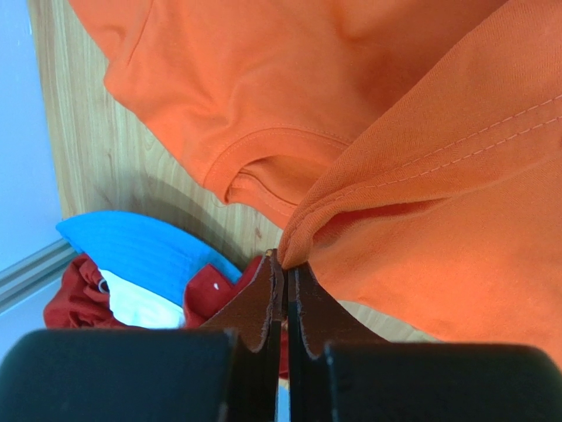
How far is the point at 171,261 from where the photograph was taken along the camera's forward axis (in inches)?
12.18

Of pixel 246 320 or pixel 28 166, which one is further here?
pixel 28 166

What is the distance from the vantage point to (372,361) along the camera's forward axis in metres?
0.032

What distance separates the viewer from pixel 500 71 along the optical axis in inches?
5.79

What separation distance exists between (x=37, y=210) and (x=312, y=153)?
37.5 centimetres

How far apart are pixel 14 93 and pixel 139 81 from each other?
6.91 inches

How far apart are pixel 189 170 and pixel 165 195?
0.074 m

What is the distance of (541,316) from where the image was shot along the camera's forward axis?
0.652 feet

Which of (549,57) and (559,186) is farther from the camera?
(559,186)

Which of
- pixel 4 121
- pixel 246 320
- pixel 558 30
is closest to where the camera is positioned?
pixel 246 320

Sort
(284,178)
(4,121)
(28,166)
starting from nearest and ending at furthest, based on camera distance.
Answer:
1. (284,178)
2. (4,121)
3. (28,166)

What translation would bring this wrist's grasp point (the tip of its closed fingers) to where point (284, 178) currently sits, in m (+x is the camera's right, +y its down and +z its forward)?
(0.000, -0.042, 0.105)

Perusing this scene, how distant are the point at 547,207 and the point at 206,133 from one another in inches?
8.14

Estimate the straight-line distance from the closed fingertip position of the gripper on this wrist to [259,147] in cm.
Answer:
12.7

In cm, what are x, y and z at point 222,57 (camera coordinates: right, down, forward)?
(-3.7, -9.7, 24.3)

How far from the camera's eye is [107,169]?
0.382m

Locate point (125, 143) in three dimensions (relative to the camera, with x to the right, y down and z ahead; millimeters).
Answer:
(-141, -61, 348)

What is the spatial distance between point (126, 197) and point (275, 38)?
244mm

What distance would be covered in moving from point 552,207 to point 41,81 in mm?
429

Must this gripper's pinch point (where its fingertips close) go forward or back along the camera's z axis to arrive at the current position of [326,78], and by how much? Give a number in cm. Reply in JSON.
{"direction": "forward", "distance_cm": 6.6}

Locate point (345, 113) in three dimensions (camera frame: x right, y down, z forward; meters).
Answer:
(0.037, -0.055, 0.217)

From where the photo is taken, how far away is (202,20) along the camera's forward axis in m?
0.239

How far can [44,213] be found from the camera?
0.462 metres

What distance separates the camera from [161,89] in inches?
10.60

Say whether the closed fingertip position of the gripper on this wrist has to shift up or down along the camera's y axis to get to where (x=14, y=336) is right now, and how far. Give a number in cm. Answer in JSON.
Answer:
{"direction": "down", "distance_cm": 12.1}

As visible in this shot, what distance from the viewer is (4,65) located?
34.0 centimetres
